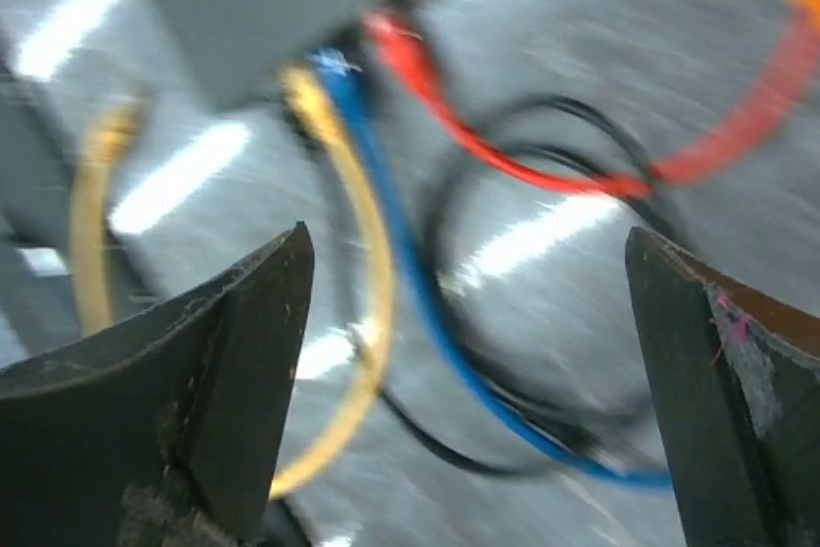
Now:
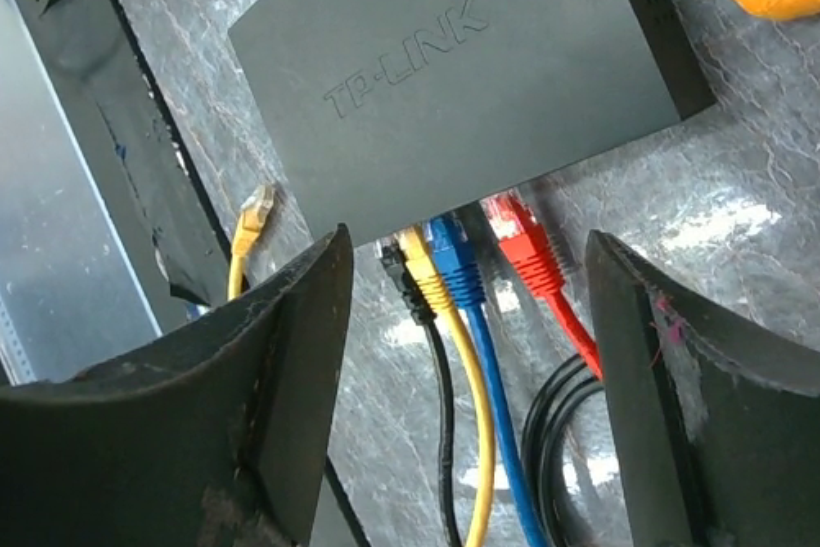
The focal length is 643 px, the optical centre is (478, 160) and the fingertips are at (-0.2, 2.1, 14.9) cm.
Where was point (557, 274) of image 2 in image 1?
[439, 84]
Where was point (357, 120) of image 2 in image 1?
out of view
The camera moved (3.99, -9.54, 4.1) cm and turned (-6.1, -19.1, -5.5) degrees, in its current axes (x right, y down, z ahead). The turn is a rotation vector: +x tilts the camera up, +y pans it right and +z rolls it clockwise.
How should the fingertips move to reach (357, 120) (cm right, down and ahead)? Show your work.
In image 1: out of view, so can't triangulate
Estimated depth: about 22.0 cm
Right of the camera = (x - centre x) * depth / focal length = (357 - 478) * 22.0 / 643 = -4.1 cm
Down from the camera = (y - centre y) * depth / focal length = (120 - 160) * 22.0 / 643 = -1.4 cm
From the fingertips = (right, down, depth) - fingertips = (-4.1, -1.4, 22.0) - (-0.2, 2.1, 14.9) = (-3.9, -3.5, 7.1) cm
Between the fingers? no
